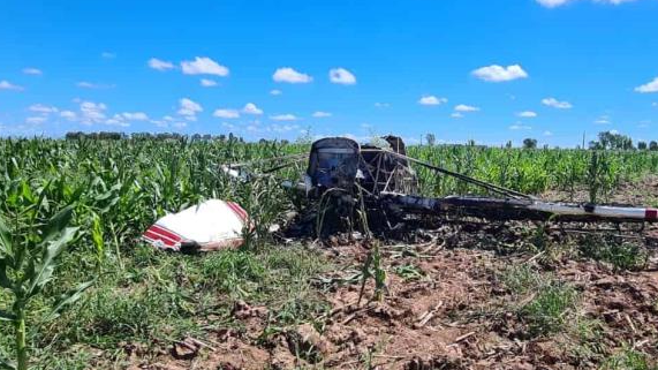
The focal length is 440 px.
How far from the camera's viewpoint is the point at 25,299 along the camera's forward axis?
2.78 m

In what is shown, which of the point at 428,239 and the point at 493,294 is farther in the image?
the point at 428,239

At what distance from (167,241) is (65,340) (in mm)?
2371

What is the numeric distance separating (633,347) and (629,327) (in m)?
0.37

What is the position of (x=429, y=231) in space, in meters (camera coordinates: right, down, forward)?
(1.72, 0.78, 7.14)

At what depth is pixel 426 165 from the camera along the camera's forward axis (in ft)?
24.3

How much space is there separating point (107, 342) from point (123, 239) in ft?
10.7

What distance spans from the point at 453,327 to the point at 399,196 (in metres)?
3.40

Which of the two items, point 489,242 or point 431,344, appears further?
point 489,242

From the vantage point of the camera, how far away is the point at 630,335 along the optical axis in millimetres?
3318

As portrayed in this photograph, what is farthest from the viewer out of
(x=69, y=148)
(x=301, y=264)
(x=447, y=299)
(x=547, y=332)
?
(x=69, y=148)

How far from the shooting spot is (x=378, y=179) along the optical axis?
7.44 m

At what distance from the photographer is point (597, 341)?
129 inches

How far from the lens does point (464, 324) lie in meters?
3.86

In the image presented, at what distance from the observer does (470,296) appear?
4.46 metres

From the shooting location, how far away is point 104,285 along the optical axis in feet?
16.1

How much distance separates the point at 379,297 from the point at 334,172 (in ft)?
10.2

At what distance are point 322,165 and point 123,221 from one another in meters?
2.91

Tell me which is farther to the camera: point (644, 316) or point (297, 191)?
point (297, 191)

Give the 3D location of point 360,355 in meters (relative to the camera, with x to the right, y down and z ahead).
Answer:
(0.27, 1.34, 3.41)

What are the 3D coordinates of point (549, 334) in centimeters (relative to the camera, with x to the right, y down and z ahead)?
(189, 129, 344)

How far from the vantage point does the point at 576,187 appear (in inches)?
614

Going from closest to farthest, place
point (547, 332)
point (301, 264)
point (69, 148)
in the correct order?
point (547, 332)
point (301, 264)
point (69, 148)
